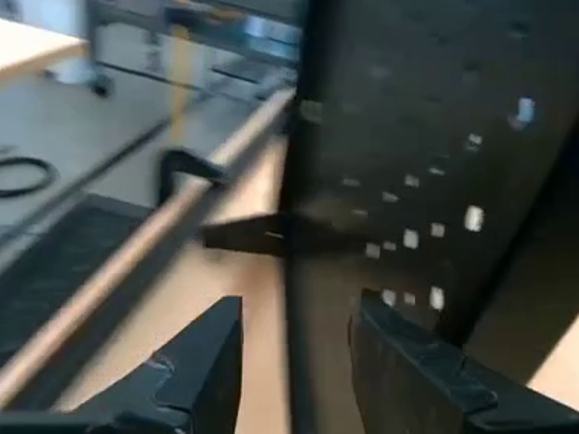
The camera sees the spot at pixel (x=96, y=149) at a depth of 82.2 in.
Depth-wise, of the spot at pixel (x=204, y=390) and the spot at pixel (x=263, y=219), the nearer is the spot at pixel (x=204, y=390).
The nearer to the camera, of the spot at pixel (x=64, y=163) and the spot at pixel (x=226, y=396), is the spot at pixel (x=226, y=396).
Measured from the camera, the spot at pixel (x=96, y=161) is 79.0 in away.
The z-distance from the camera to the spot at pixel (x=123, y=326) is 13.0 in.
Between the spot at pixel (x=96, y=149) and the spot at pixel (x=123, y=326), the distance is 76.6 in.
